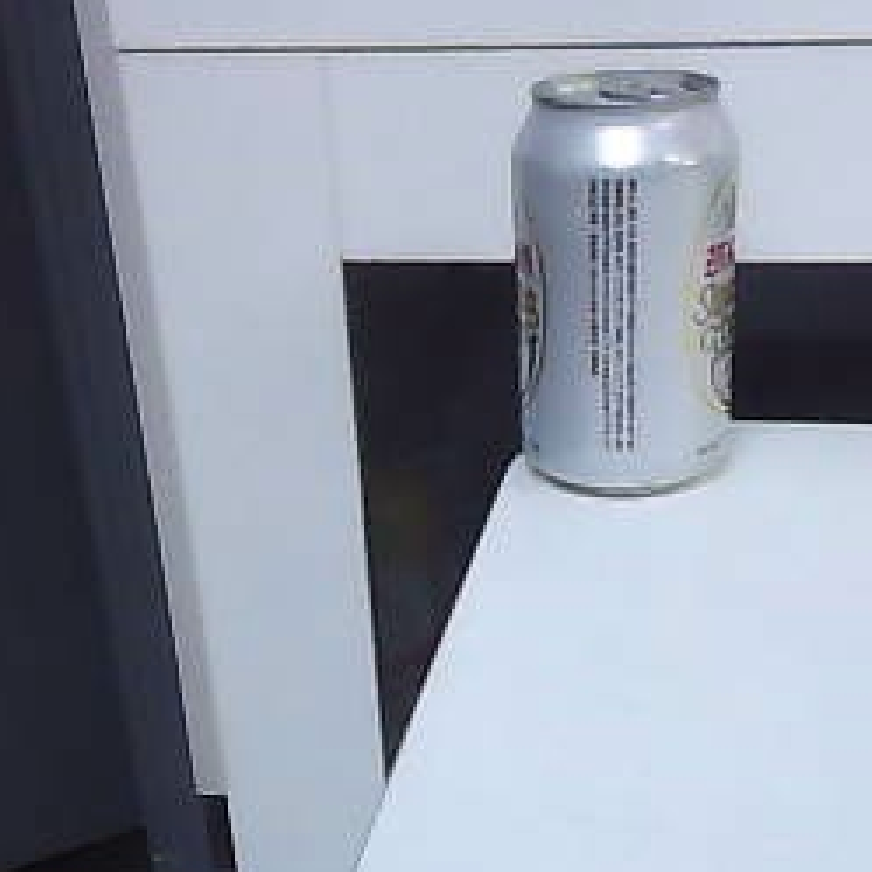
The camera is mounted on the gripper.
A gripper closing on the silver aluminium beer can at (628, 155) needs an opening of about 62 millimeters.
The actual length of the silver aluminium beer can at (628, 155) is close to 119 millimeters.
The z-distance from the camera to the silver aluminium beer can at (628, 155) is 431 millimeters.
